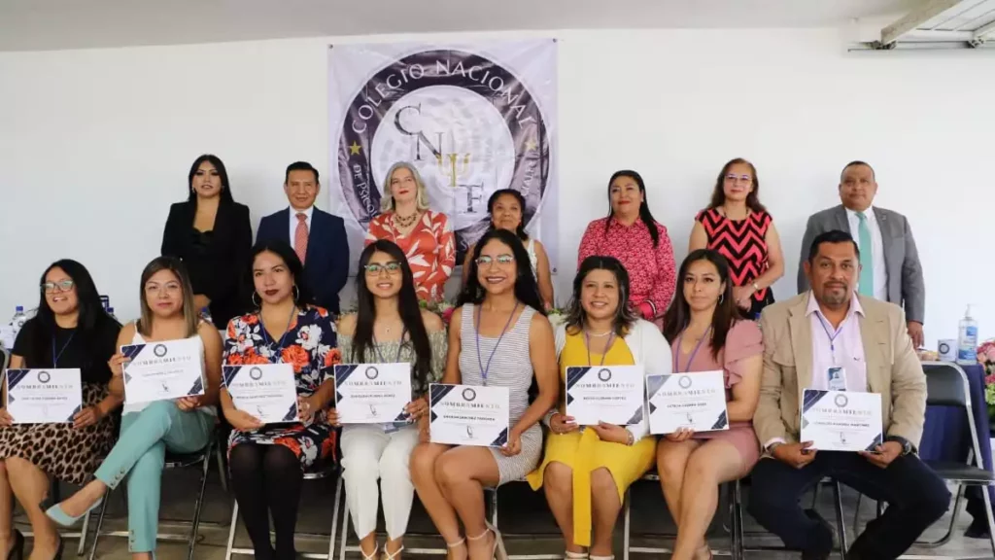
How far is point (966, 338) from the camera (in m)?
3.63
